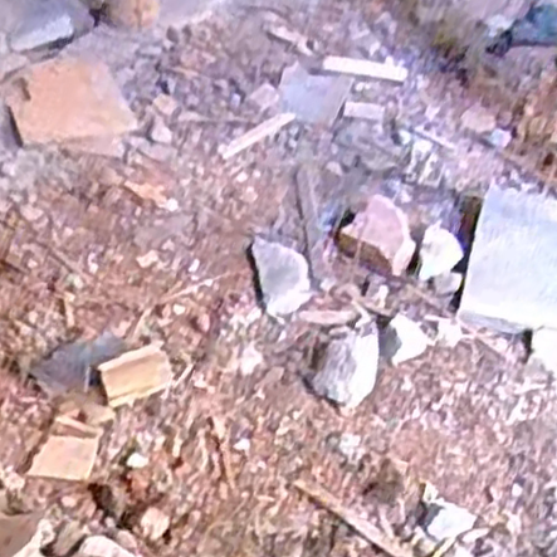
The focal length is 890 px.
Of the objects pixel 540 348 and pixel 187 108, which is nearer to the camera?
pixel 540 348

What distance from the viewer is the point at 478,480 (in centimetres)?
73.4

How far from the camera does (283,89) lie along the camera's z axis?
1124mm

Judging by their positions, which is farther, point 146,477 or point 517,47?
point 517,47

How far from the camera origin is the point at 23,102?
1064 mm

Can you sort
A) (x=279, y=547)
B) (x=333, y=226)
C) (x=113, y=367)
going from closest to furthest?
(x=279, y=547), (x=113, y=367), (x=333, y=226)

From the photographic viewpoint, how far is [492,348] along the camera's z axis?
82.9 centimetres

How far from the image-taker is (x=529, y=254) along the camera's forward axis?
902 millimetres

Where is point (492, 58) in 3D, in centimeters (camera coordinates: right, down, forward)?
(27.1, -27.8, 114.1)

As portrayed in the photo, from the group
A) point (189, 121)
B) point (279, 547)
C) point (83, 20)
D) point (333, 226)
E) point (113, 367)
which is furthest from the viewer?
point (83, 20)

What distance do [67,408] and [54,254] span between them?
0.692 feet

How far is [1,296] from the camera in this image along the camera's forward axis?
2.869 ft

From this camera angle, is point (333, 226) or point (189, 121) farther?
point (189, 121)

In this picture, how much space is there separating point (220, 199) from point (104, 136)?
6.46 inches

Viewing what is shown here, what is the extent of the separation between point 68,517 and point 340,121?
0.585 meters

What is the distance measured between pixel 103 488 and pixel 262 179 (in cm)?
43.7

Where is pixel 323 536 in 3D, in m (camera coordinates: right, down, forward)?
(0.035, 0.203, 0.690)

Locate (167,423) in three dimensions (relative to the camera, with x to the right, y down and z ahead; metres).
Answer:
(-0.095, 0.125, 0.767)

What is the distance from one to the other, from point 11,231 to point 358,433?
16.82 inches

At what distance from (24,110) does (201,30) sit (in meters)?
0.279

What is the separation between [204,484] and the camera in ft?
2.385

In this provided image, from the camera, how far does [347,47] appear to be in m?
1.243

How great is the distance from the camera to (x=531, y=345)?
0.822 metres
